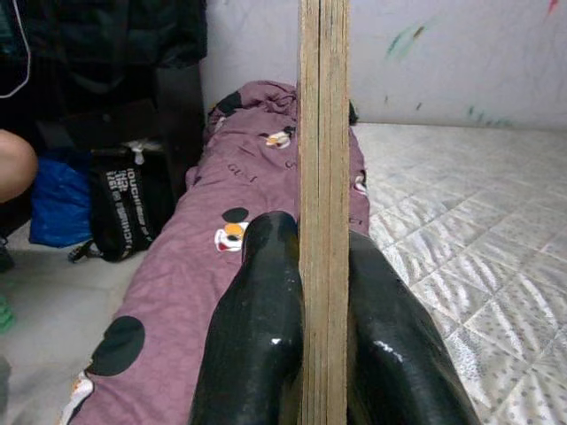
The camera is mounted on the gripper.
> How far apart are the spot at (232, 168) and the spot at (392, 138) in real space, point to point?
Approximately 0.58 meters
> Need to know if the spot at (392, 138) is further from the camera than the spot at (232, 168).
Yes
> Can you see whether the spot at (415, 36) or the spot at (365, 226) is farther from the camera?
The spot at (415, 36)
> Roughly how far is the spot at (368, 173) from the spot at (415, 36) in the actual scene?
Approximately 0.58 meters
> Relative to the camera, is the spot at (368, 173) nearer than the spot at (134, 258)?
Yes
> Determine whether the spot at (410, 56) is located at a distance greater than 0.5 meters from the camera.
Yes
